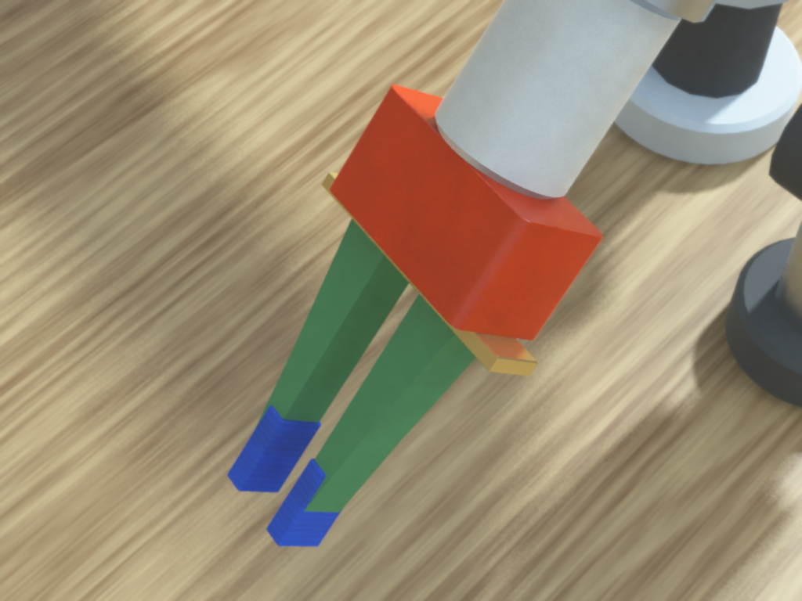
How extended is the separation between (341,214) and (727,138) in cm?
23.5

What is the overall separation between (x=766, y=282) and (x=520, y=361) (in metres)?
0.474

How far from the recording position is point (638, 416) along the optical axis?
0.982m

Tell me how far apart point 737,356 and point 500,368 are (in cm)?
47.4

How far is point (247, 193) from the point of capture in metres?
1.062

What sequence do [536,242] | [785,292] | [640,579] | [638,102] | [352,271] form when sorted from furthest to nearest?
[638,102] > [785,292] > [640,579] > [352,271] > [536,242]

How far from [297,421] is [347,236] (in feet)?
0.220

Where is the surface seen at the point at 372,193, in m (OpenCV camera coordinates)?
(-0.009, -0.034, 0.579)

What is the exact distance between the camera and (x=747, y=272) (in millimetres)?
1005

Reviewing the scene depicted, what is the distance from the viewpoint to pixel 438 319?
22.40 inches

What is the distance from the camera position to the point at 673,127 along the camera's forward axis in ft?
3.540

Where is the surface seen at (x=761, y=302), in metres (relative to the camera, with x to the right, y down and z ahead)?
(0.198, 0.001, 0.992)

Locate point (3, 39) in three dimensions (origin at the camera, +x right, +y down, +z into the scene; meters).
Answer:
(-0.248, -0.163, 1.128)

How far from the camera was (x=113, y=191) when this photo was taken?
1.056 meters

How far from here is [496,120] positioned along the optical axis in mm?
544

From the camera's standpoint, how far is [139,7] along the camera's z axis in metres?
1.154

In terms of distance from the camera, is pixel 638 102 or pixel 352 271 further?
pixel 638 102

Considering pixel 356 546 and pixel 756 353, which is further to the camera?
pixel 756 353

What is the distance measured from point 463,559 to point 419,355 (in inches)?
14.37

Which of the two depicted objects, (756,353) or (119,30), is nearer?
(756,353)

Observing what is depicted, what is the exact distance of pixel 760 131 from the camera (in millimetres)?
1085

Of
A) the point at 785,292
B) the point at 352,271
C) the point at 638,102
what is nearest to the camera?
the point at 352,271

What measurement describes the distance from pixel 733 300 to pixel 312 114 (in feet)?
0.931
